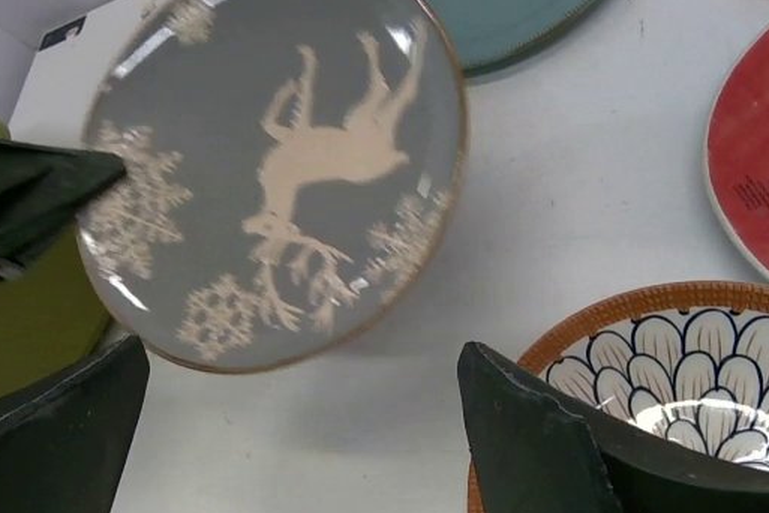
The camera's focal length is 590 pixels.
Q: What side-to-side motion aligns the claw with the red plate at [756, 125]?
A: Right: 22.5 cm.
Q: Does the TCP fall short of the red plate after 8 cm along its heading? Return a boolean.
A: True
